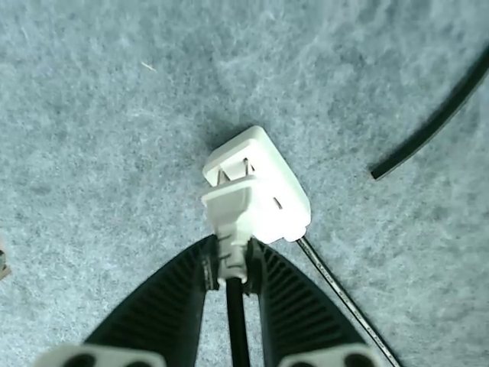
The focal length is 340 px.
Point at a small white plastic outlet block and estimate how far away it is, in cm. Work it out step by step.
Location: (280, 206)
Edge pixels: (226, 142), (293, 240)
Apparent span = √((293 − 226)² + (240 − 142)²) = 119 px
Actual span ≈ 5.5 cm
Distance = focal length × actual span / apparent span = 340 × 5.5 / 119 = 15.7 cm
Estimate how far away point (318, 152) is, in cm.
15.7
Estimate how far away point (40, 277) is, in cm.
21.7
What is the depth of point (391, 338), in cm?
20.0
